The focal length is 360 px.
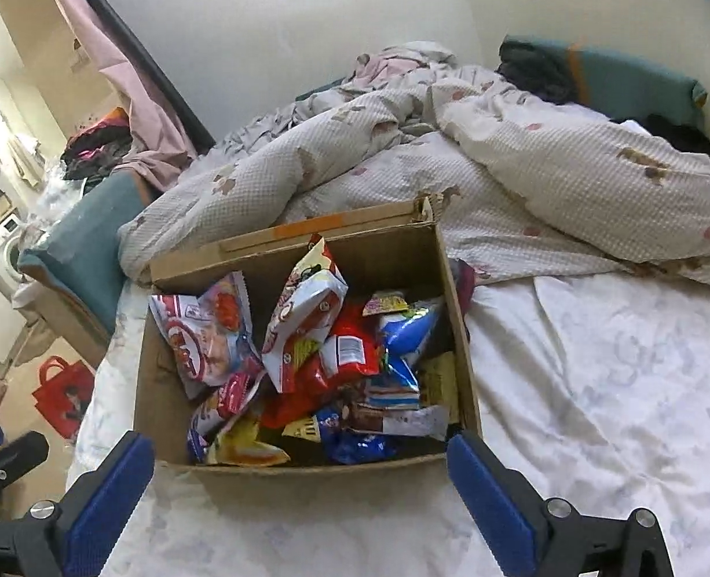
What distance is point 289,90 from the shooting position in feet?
4.690

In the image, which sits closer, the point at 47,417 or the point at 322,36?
the point at 47,417

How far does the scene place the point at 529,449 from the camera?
25.8 centimetres

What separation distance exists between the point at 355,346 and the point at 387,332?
28 millimetres

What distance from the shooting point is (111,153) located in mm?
830

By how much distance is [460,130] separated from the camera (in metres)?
0.550

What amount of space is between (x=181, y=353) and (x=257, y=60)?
1.504m

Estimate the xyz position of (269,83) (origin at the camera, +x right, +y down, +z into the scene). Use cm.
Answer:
(-34.3, -93.9, 139.2)

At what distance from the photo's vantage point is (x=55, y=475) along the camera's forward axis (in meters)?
0.834

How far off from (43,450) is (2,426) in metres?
2.130

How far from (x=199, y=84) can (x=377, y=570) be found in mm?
1728

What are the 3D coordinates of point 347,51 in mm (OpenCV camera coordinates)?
(10, -1081, 1363)

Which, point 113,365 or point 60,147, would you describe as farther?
point 60,147

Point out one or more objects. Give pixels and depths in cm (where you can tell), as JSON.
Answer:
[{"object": "white floral bedsheet", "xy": [604, 410]}, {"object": "cardboard box", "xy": [308, 346], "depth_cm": 27.6}, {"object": "large white-and-red bag", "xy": [207, 335], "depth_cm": 31.6}]

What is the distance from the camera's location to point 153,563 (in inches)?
8.96

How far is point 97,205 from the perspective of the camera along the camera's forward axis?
24.64 inches

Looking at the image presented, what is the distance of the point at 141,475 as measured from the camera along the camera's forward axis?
0.278 ft
